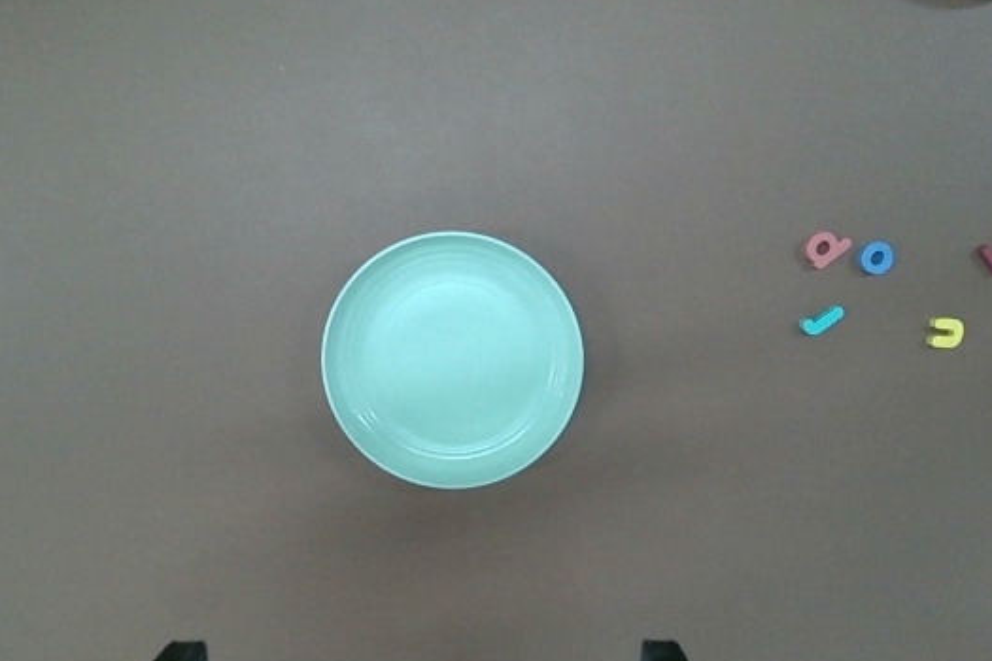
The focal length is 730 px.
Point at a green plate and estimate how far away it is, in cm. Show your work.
Location: (452, 357)
Edges: (360, 268), (543, 451)
Size in the image = sqrt((543 - 360)**2 + (451 - 268)**2) = 259 px
Physical size ~ 19.6 cm
Depth = focal length * physical size / size in the image = 730 * 19.6 / 259 = 55.2 cm
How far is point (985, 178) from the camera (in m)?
0.56
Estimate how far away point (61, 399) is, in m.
0.58
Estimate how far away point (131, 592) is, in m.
0.61
